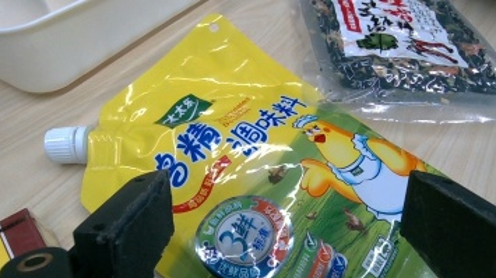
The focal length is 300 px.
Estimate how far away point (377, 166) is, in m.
0.160
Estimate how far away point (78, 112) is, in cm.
19.8
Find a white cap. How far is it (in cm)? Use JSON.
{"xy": [64, 140], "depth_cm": 15.9}
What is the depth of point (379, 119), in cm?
21.5
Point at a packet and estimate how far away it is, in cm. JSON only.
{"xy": [288, 256], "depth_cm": 12.9}
